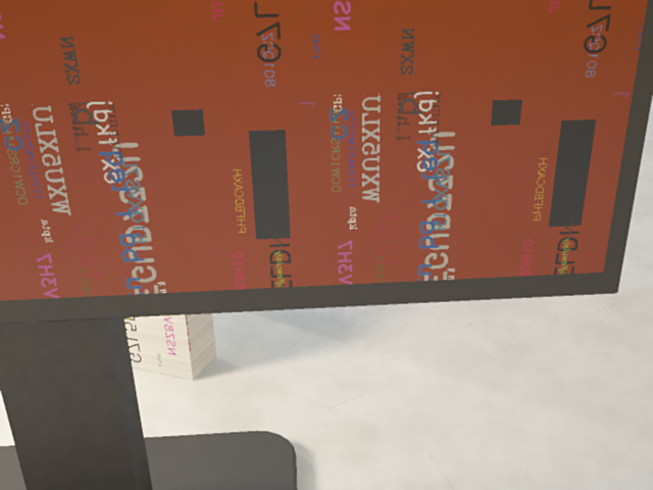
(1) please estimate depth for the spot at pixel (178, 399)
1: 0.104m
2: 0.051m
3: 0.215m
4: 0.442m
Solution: 4
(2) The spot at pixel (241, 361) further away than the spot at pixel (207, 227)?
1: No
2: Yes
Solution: 2
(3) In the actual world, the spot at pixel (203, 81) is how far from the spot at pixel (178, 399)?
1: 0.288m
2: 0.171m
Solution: 1
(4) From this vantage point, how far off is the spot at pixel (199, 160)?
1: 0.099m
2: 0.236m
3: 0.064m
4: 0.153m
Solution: 2
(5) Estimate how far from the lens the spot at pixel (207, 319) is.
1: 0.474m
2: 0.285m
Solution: 1
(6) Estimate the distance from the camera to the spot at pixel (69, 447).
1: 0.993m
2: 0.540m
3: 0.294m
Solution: 3
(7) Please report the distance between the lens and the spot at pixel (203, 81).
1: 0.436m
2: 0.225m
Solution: 2
